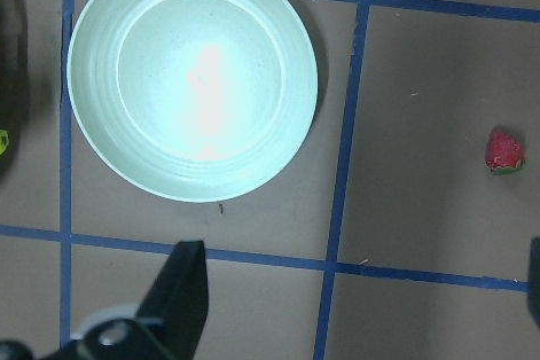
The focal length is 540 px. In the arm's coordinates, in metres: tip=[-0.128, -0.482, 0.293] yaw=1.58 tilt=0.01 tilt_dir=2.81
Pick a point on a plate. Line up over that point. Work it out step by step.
Plate: pixel (193, 62)
Spot straight below the gripper: (349, 98)
Offset right in the picture ≈ -0.128 m
Offset up in the picture ≈ 0.033 m
Picture right, in the arm's axes = (cos(yaw), sin(yaw)) = (cos(1.58), sin(1.58)) = (-0.009, 1.000)
Picture up, in the arm's axes = (-sin(yaw), cos(yaw)) = (-1.000, -0.009)
Move = offset right * picture right + offset up * picture up = -0.128 * (-0.009, 1.000) + 0.033 * (-1.000, -0.009) = (-0.032, -0.128) m
New position = tip + move = (-0.128, -0.482) + (-0.032, -0.128) = (-0.160, -0.610) m
Distance to move = sqrt((-0.032)^2 + (-0.128)^2) = 0.132 m
Lined up before moving (within 0.02 m)? 0.132 >= 0.02, so no
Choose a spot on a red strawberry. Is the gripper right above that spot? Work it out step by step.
Red strawberry: pixel (506, 156)
Spot straight below the gripper: (349, 98)
Offset right in the picture ≈ 0.125 m
Offset up in the picture ≈ -0.045 m
Picture right, in the arm's axes = (cos(yaw), sin(yaw)) = (cos(1.58), sin(1.58)) = (-0.009, 1.000)
Picture up, in the arm's axes = (-sin(yaw), cos(yaw)) = (-1.000, -0.009)
Move = offset right * picture right + offset up * picture up = 0.125 * (-0.009, 1.000) + (-0.045) * (-1.000, -0.009) = (0.044, 0.125) m
New position = tip + move = (-0.128, -0.482) + (0.044, 0.125) = (-0.084, -0.357) m
Distance to move = sqrt(0.044^2 + 0.125^2) = 0.133 m
Lined up (within 0.02 m)? 0.133 >= 0.02, so no
